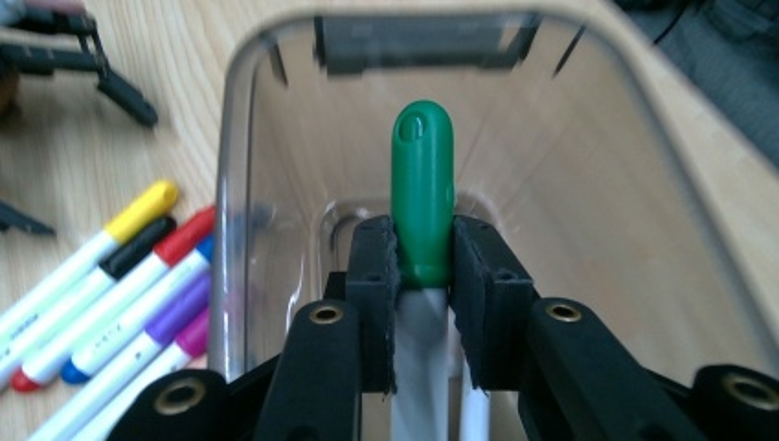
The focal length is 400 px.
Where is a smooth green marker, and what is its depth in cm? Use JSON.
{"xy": [423, 184], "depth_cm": 10.2}
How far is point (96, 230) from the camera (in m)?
0.249
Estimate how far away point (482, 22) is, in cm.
17.4
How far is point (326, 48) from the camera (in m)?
0.170
